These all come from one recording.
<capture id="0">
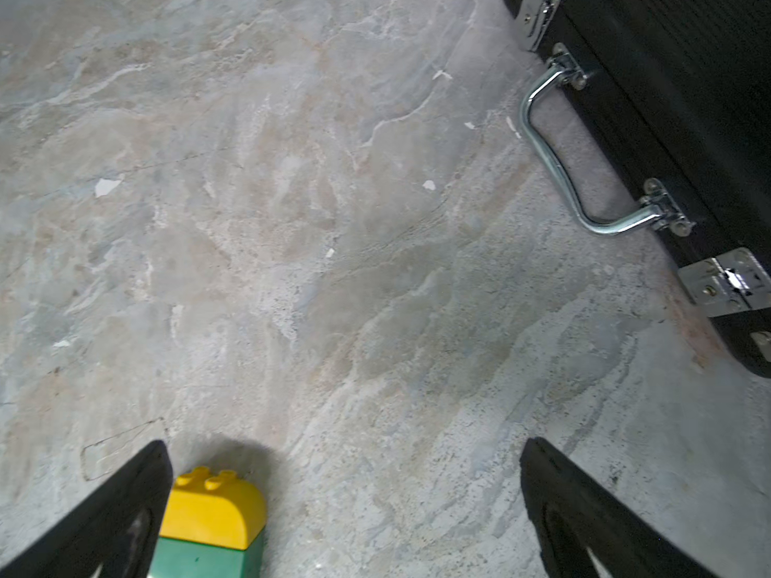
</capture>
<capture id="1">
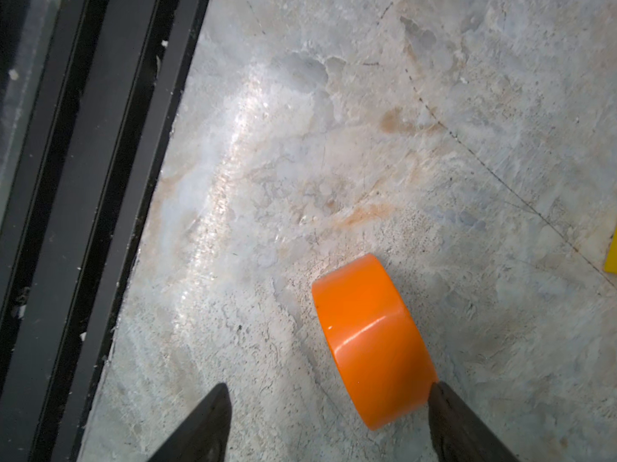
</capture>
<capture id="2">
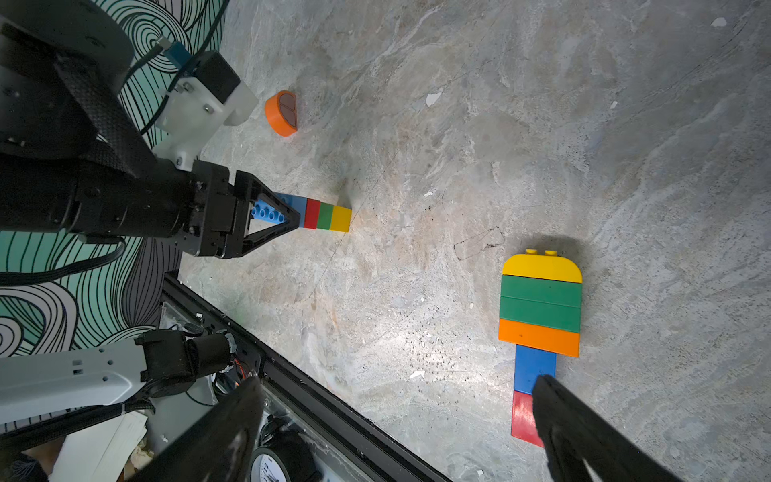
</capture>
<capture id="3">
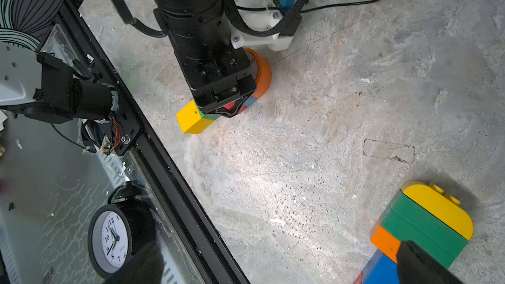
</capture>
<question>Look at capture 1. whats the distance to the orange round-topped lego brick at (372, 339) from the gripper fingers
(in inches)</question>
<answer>1.0 inches</answer>
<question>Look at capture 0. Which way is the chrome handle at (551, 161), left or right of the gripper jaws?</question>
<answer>right</answer>
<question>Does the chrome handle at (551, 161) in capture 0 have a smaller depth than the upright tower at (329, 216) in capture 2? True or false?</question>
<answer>true</answer>
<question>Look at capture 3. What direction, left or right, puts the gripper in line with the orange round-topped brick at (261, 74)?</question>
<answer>left</answer>
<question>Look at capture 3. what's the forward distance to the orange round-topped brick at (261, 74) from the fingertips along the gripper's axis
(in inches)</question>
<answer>9.7 inches</answer>
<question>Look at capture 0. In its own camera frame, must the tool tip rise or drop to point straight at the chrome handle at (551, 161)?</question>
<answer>up</answer>
